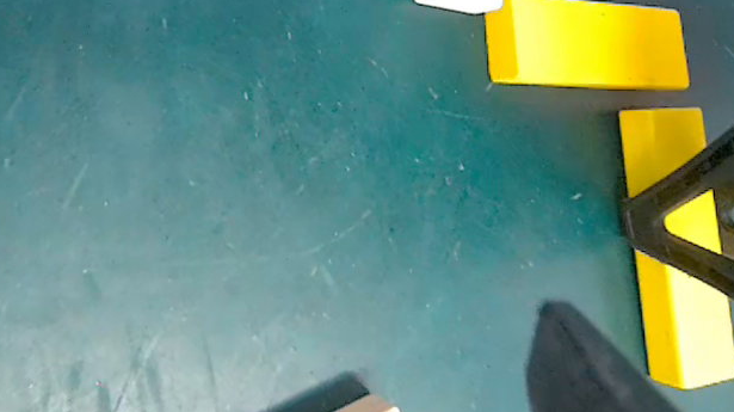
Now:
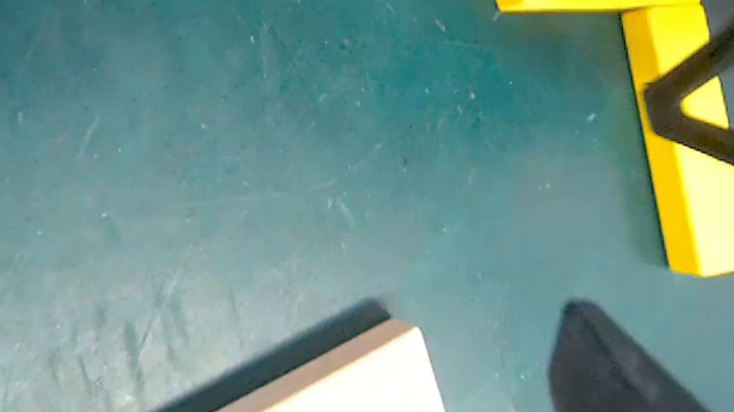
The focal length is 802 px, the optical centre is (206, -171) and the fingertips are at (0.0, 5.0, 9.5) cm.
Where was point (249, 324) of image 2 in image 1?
[225, 393]
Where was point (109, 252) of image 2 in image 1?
[88, 310]
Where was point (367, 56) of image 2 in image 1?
[358, 120]
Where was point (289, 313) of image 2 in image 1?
[266, 384]
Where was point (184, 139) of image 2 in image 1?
[171, 195]
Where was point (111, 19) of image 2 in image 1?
[105, 66]
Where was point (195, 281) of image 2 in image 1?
[173, 345]
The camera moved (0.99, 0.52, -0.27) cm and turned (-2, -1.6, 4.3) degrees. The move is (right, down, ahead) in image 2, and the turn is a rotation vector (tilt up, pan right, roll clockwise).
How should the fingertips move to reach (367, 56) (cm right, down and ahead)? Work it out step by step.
Match in image 1: (358, 120)
Lens distortion: small
With the camera's turn undone = (358, 120) rotated by (2, 1.6, -4.3) degrees = (400, 77)
Disparity in x = 400 − 367 = 33 px
Pixels from centre = 400 − 206 = 194 px
Depth = (focal length × move right − pixels from centre × move ahead) ÷ disparity = (802 × 0.99 − 194 × (-0.27)) ÷ 33 = (793.98 − (-52.38)) ÷ 33 = 846.36 ÷ 33 = 25.6 cm
Right of the camera ≈ 5.1 cm
Down from the camera ≈ 6.8 cm
From the fingertips = (right, down, depth) − fingertips = (5.1, 6.8, 25.6) − (0.0, 5.0, 9.5) = (5.1, 1.8, 16.1) cm
Between the fingers? no
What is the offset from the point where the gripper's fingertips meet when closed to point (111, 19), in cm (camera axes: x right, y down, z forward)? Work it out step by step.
Match in image 1: (105, 66)
Lens distortion: small
With the camera's turn undone = (105, 66) rotated by (2, 1.6, -4.3) degrees = (145, 41)
Disparity in x = 145 − 111 = 34 px
Pixels from centre = 145 − 206 = -61 px
Depth = (focal length × move right − pixels from centre × move ahead) ÷ disparity = (802 × 0.99 − (-61) × (-0.27)) ÷ 34 = (793.98 − 16.47) ÷ 34 = 777.51 ÷ 34 = 22.9 cm
Right of the camera ≈ -2.7 cm
Down from the camera ≈ 5.1 cm
From the fingertips = (right, down, depth) − fingertips = (-2.7, 5.1, 22.9) − (0.0, 5.0, 9.5) = (-2.7, 0.1, 13.4) cm
Between the fingers? no
